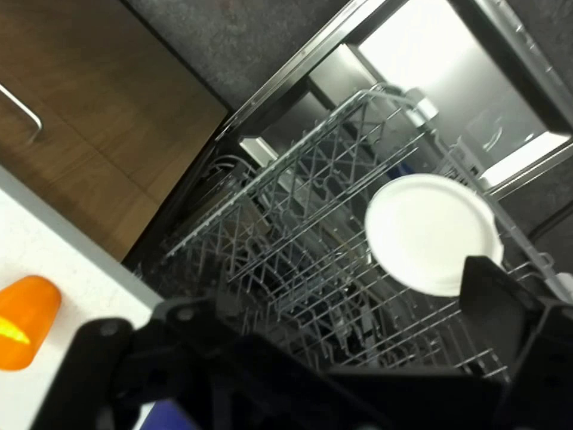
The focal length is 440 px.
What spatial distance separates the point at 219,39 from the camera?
116.7 cm

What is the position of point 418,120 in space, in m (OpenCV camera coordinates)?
(0.154, -0.111, 0.530)

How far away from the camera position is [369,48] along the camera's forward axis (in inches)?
38.70

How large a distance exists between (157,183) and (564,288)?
59.5 centimetres

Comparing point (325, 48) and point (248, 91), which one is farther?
point (248, 91)

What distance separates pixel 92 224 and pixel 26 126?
15.5 cm

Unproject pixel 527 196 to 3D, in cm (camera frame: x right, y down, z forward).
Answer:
(66.3, -5.0, 126.5)

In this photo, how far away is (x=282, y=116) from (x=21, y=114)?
2.110ft

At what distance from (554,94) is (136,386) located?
109.8cm

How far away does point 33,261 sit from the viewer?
45.8 cm

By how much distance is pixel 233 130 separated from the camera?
1.086 meters

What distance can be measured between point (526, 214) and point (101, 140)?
1.159 meters

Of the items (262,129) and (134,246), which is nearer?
(134,246)

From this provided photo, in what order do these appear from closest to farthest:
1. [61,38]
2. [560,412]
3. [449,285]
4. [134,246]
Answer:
1. [560,412]
2. [134,246]
3. [449,285]
4. [61,38]

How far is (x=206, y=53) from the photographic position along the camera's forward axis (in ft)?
3.896

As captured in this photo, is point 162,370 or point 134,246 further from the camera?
point 134,246

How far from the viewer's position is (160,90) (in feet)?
2.982

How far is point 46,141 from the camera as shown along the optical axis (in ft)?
1.761

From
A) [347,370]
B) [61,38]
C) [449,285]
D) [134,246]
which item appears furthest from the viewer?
[61,38]

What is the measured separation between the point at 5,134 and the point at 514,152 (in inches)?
40.38

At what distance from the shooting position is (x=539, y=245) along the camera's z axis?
1.342 m

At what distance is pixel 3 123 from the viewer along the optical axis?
49.9 cm

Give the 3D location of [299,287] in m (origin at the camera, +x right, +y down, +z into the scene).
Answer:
(0.022, 0.132, 0.797)
